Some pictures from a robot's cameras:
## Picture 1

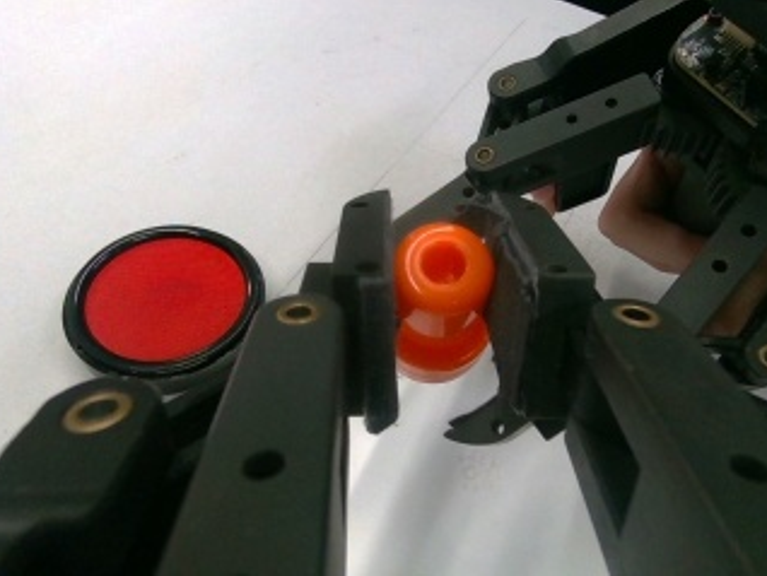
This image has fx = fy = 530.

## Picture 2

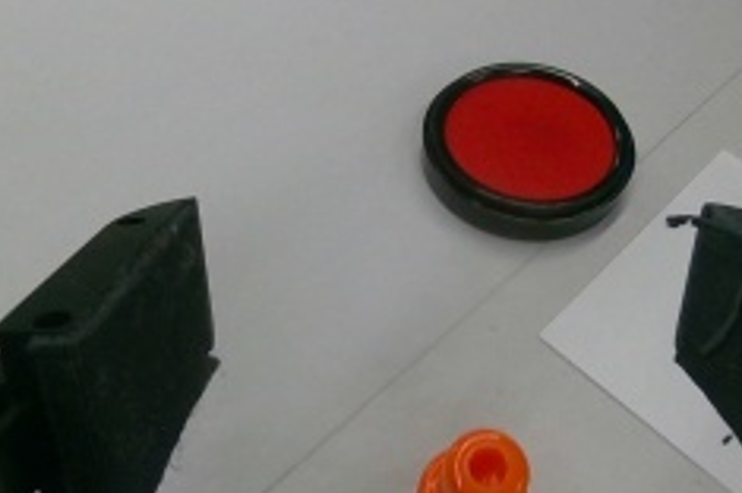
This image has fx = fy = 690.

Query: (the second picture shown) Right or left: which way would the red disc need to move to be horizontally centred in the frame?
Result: left
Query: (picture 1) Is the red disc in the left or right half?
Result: left
